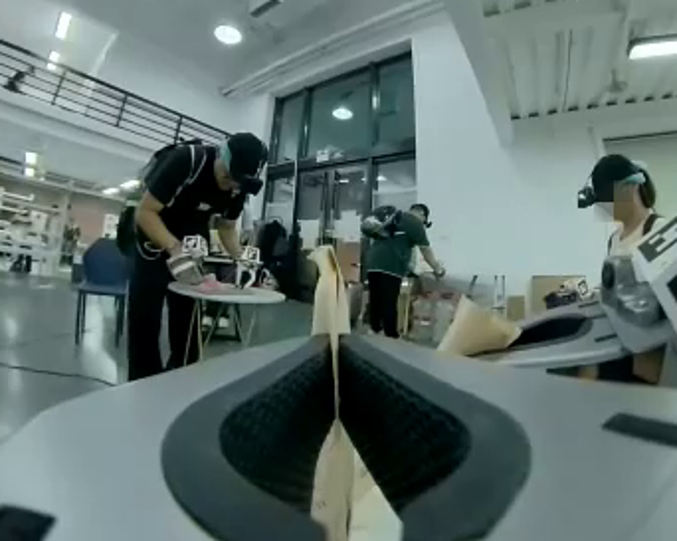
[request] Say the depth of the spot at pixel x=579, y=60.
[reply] 1.776 metres
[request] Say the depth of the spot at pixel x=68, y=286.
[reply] 3.497 metres
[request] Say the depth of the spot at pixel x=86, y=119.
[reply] 3.616 metres
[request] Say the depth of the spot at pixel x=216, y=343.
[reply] 2.594 metres
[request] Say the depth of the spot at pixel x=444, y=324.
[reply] 3.294 metres
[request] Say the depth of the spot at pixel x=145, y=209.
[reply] 1.143 metres
